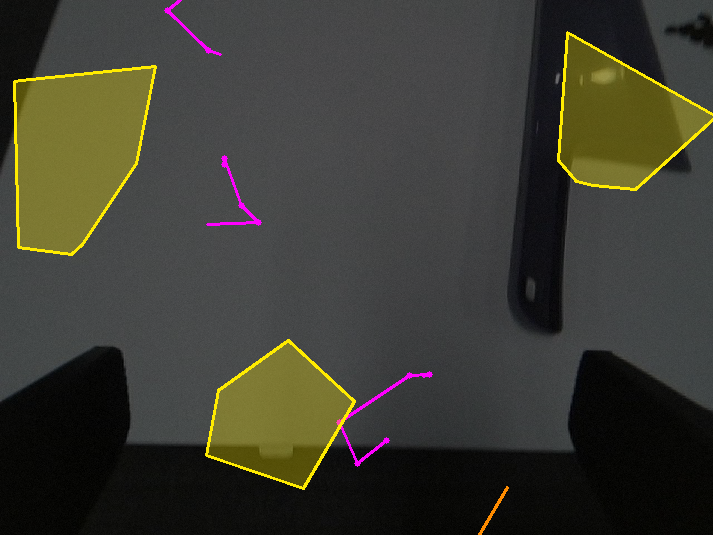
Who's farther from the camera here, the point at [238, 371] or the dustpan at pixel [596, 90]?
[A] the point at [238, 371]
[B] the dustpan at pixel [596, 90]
B

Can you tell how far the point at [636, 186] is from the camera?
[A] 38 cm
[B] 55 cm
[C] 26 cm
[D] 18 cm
A

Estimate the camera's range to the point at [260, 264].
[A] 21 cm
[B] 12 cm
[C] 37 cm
C

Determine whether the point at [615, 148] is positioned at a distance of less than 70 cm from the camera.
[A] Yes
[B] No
A

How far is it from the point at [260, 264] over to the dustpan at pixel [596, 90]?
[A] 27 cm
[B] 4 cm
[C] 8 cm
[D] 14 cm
A

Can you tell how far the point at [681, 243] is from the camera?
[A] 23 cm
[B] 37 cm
B

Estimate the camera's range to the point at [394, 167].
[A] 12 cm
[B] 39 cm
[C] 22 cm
B

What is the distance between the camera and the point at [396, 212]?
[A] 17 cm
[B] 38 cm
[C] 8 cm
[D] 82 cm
B

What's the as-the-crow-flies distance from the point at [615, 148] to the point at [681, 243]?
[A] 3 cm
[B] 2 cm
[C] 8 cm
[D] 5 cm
C

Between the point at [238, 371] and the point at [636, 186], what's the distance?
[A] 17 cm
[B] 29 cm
B

